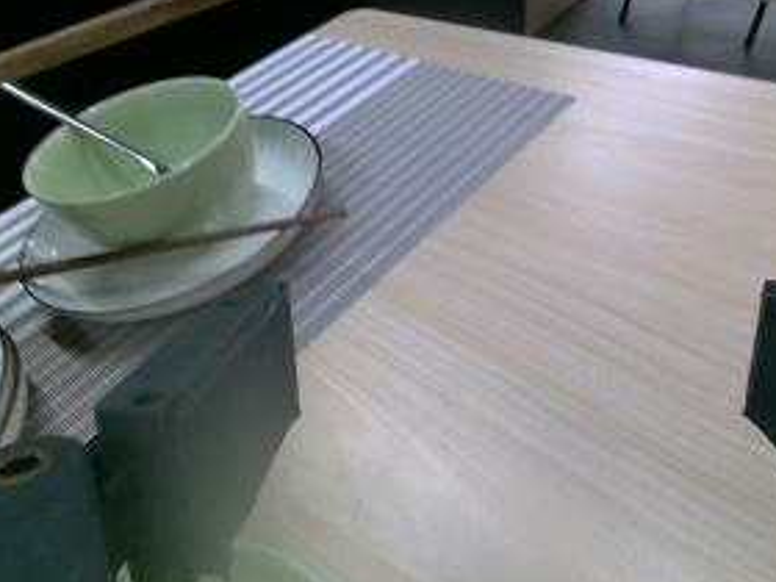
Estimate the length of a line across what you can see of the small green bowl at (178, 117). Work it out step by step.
True size ~ 11.8 cm
Edges: (23, 183), (250, 144)
Apparent size = sqrt((250 - 23)**2 + (183 - 144)**2) = 230 px
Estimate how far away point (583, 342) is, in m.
0.276
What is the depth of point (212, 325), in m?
0.071
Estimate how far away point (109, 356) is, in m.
0.318
